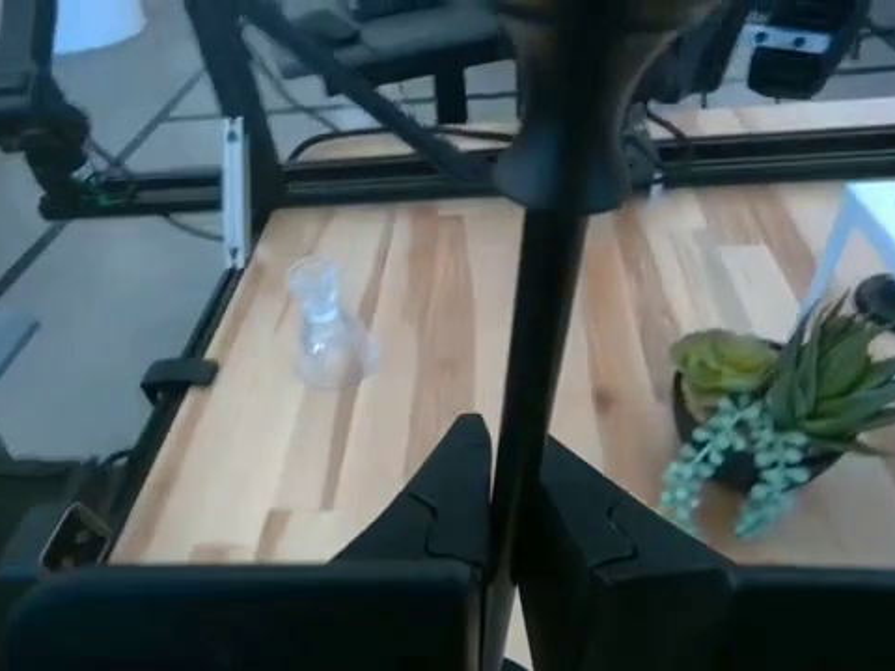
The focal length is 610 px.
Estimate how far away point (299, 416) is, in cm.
45.2
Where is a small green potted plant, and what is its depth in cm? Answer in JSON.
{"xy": [780, 403], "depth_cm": 32.0}
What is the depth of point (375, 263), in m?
0.580
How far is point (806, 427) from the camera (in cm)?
31.3
